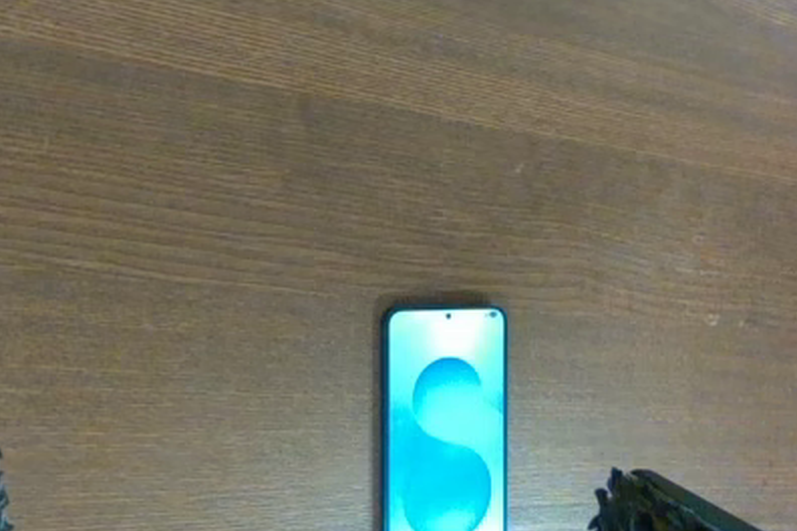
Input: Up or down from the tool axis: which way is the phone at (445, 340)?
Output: Go down.
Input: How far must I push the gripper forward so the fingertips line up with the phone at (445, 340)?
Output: Looks like 23.4 cm.
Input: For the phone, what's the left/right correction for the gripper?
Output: 7.2 cm right to line up with the phone.
